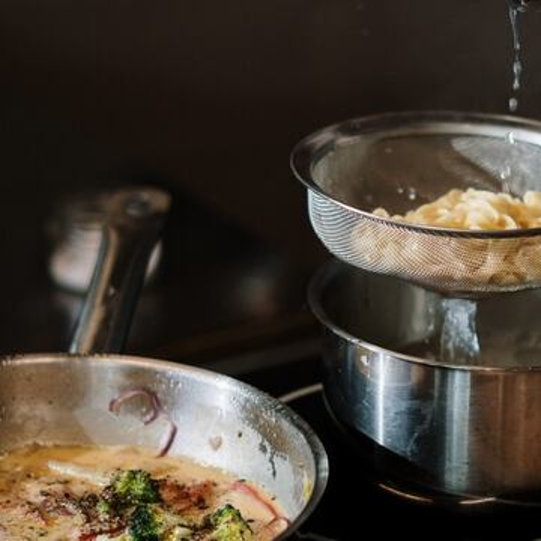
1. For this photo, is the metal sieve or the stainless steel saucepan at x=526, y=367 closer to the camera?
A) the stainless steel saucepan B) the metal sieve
A
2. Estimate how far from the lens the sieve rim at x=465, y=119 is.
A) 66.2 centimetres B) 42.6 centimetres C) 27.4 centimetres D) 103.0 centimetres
D
